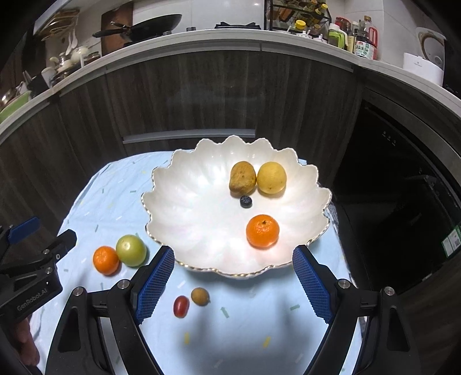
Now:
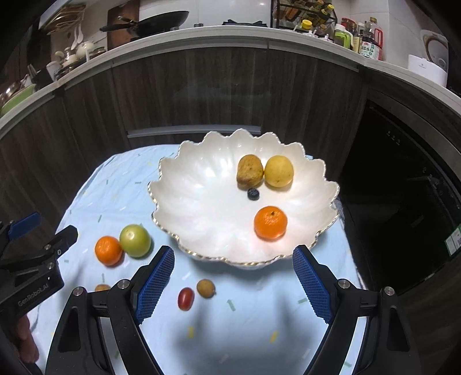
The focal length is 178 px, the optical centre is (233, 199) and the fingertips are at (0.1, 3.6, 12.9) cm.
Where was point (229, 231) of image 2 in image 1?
[222, 239]
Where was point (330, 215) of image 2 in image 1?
[322, 223]
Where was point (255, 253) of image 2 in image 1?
[247, 262]
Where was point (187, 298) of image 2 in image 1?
[182, 306]
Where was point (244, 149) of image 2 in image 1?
[237, 156]
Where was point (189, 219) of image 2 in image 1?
[182, 229]
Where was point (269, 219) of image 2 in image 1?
[261, 228]
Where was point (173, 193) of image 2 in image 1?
[166, 202]
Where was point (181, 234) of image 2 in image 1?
[174, 244]
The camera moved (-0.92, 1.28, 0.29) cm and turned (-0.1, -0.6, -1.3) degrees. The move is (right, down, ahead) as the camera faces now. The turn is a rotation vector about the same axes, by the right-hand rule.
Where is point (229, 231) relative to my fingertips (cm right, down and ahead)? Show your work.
Match in image 1: (222, 239)
Lens distortion: small
Without the rotation = (222, 239) rotated by (0.1, 0.6, 1.3) degrees = (223, 238)
Disparity in y = 238 − 231 = 7 px, too small to triangulate
Depth by eye ≈ 25.8 cm
Right of the camera = (x − centre x) × depth / focal length = (229 − 233) × 25.8 / 178 = -0.6 cm
Down from the camera = (y − centre y) × depth / focal length = (231 − 199) × 25.8 / 178 = 4.6 cm
Offset = (right, down, depth) − fingertips = (-0.6, 4.6, 25.8) − (0.1, 3.6, 12.9) = (-0.7, 1.0, 12.9) cm
Between the fingers? no
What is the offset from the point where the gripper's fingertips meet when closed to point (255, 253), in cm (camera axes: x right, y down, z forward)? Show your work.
Match in image 1: (247, 262)
Lens distortion: small
Without the rotation = (247, 262) rotated by (0.1, 0.6, 1.3) degrees = (247, 262)
Disparity in y = 262 − 253 = 9 px, too small to triangulate
Depth by eye ≈ 22.8 cm
Right of the camera ≈ 2.9 cm
Down from the camera ≈ 7.2 cm
Offset = (right, down, depth) − fingertips = (2.9, 7.2, 22.8) − (0.1, 3.6, 12.9) = (2.8, 3.6, 9.9) cm
Between the fingers? no
